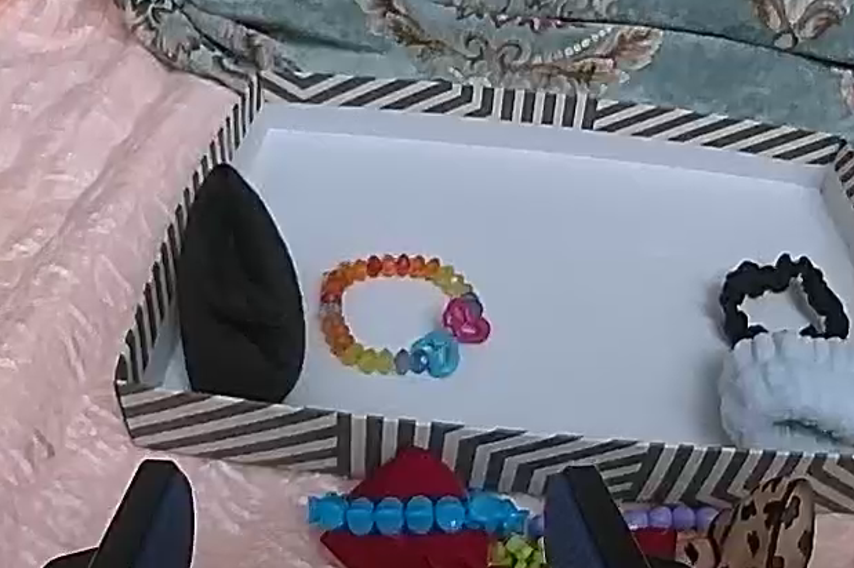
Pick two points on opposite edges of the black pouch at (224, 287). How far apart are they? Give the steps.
Actual span ≈ 4.6 cm
Edge pixels: (176, 294), (296, 277)
Apparent span = √((296 − 176)² + (294 − 277)²) = 121 px
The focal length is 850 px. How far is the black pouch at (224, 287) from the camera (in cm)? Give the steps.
Depth = focal length × actual span ÷ apparent span = 850 × 4.6 ÷ 121 = 32.3 cm
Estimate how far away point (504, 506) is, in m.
0.259
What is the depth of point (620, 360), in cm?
33.9
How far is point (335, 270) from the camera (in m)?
0.365
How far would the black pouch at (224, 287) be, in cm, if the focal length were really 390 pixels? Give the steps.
Depth = focal length × actual span ÷ apparent span = 390 × 4.6 ÷ 121 = 14.8 cm
